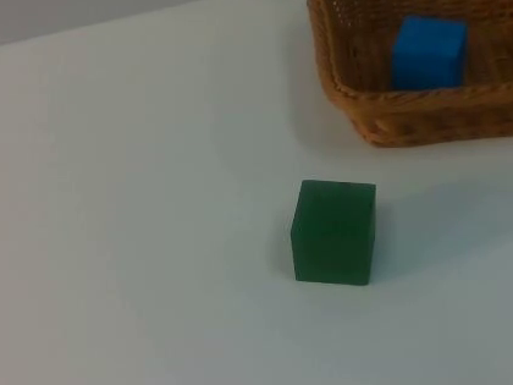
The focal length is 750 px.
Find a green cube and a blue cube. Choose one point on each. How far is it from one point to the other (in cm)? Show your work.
Green cube: pixel (334, 225), depth: about 47.0 cm
Blue cube: pixel (429, 54), depth: about 56.0 cm
Difference across the image: about 14.8 cm
Depth difference = 56.0 - 47.0 = 9.0 cm
Straight-line distance = sqrt(difference across the image^2 + depth difference^2) = sqrt(14.8^2 + 9.0^2) = 17.3 cm
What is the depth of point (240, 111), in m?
0.624
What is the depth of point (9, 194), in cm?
56.7
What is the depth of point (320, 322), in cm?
48.3
